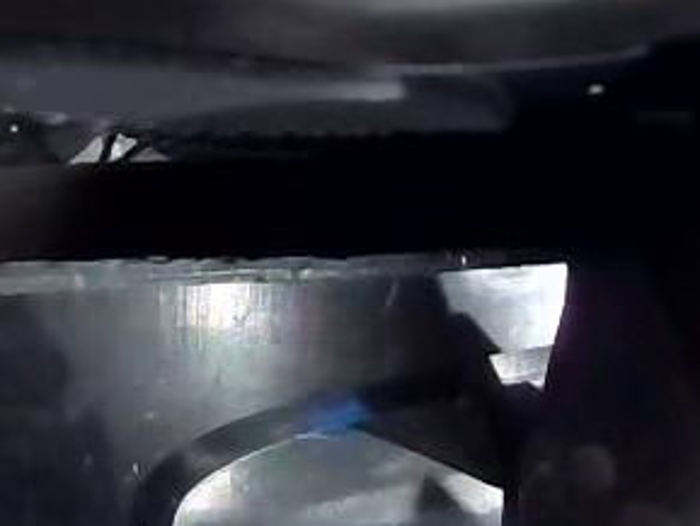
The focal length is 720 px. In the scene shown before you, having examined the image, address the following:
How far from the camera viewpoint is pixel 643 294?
63 mm

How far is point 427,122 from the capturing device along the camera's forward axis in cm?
6.3

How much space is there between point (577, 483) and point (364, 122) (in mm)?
42

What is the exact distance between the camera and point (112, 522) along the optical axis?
0.160 meters

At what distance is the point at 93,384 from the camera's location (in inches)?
5.62

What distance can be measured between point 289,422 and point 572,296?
90mm

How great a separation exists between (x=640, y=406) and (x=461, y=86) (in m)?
0.032

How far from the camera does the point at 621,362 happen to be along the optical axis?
6.5cm

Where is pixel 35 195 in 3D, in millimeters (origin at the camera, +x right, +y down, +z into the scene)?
(-38, -8, 93)

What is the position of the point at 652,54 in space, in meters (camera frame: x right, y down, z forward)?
(0.022, -0.015, 0.052)

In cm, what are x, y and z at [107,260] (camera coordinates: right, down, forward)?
(-2.6, 0.0, 8.1)

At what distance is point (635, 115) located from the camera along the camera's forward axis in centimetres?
6.4

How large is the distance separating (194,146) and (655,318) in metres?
0.056

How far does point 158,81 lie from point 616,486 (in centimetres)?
5.4

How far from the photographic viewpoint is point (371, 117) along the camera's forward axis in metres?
0.063

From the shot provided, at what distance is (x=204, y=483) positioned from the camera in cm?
15.9

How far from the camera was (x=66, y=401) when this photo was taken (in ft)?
0.471
